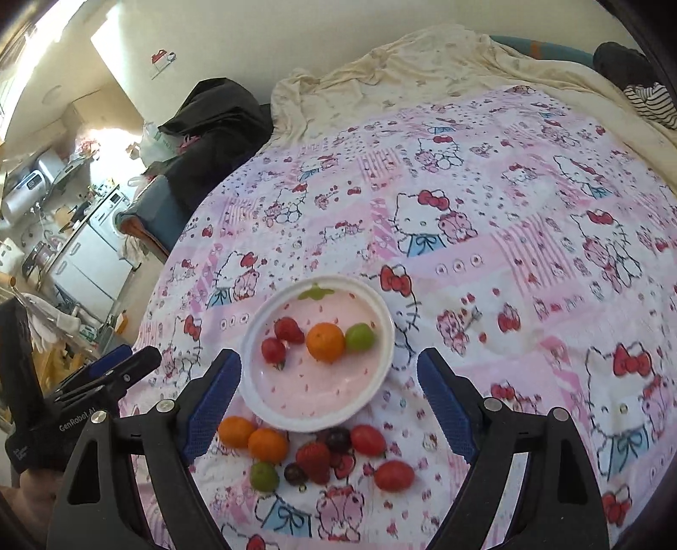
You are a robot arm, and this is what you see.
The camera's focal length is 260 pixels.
<question>Depth to the surface at (312, 307), please.
(A) 350 millimeters
(B) 172 millimeters</question>
<answer>A</answer>
<question>Depth to the surface at (464, 369), please.
(A) 104 millimeters
(B) 221 millimeters
(C) 466 millimeters
(D) 49 millimeters</question>
<answer>B</answer>
<question>Depth to the surface at (358, 92), please.
(A) 953 millimeters
(B) 2070 millimeters
(C) 4495 millimeters</question>
<answer>A</answer>
<question>Depth to the surface at (397, 65), please.
(A) 944 millimeters
(B) 543 millimeters</question>
<answer>A</answer>
<question>Depth to the surface at (199, 250), please.
(A) 898 millimeters
(B) 2960 millimeters
(C) 495 millimeters
(D) 1631 millimeters</question>
<answer>C</answer>
